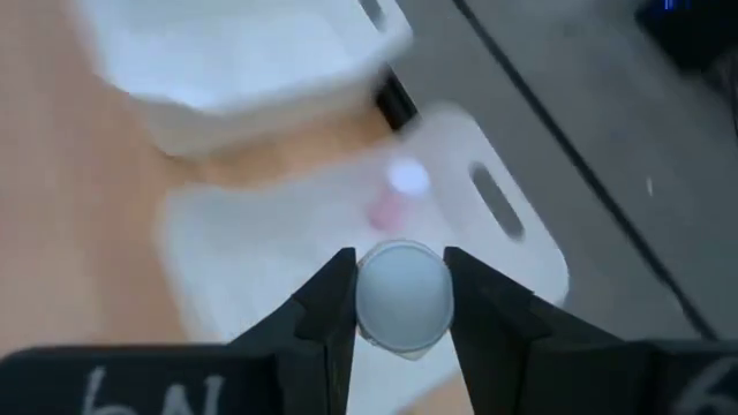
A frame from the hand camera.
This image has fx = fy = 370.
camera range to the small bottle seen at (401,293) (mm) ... 89
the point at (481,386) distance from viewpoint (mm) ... 79
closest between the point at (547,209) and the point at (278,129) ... point at (278,129)
